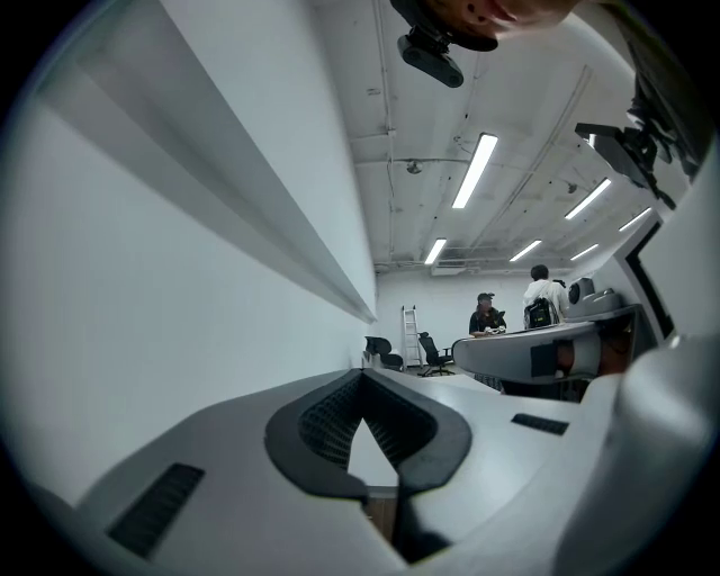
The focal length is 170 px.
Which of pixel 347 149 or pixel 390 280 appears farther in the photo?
pixel 390 280

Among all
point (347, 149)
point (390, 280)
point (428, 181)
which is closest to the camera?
point (347, 149)

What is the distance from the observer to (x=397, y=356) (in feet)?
5.078

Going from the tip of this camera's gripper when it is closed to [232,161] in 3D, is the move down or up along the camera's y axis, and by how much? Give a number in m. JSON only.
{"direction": "up", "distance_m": 0.366}

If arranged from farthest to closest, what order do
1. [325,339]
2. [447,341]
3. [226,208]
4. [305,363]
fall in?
1. [447,341]
2. [325,339]
3. [305,363]
4. [226,208]

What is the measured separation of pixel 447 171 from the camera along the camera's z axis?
2.037 meters

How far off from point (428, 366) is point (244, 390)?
4.613 m

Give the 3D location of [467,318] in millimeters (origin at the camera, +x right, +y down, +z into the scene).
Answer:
(3074, 897, 4334)

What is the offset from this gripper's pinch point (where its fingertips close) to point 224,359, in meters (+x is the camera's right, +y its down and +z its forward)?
(-0.367, 0.138, 0.251)

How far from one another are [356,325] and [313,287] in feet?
4.523

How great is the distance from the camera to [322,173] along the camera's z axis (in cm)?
71.1

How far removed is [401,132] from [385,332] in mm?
4352

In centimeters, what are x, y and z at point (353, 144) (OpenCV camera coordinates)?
(-6.5, -159.1, 155.6)

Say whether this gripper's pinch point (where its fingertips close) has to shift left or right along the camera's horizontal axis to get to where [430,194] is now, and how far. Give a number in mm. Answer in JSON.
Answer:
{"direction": "right", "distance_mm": 1166}

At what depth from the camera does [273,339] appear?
589 mm

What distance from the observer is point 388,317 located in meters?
4.728

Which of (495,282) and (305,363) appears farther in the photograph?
(495,282)

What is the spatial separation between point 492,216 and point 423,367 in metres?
3.946

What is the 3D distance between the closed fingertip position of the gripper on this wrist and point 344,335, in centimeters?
159.3

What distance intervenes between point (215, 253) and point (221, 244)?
1.24 inches

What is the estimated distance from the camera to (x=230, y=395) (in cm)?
35.3

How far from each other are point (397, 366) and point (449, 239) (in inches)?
134.51

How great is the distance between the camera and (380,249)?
13.007 ft

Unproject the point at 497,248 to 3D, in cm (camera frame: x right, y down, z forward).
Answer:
(408.8, -117.4, 415.2)

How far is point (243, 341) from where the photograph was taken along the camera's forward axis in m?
0.439

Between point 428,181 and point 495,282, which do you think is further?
point 495,282

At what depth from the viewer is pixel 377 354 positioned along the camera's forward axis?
1.633 meters
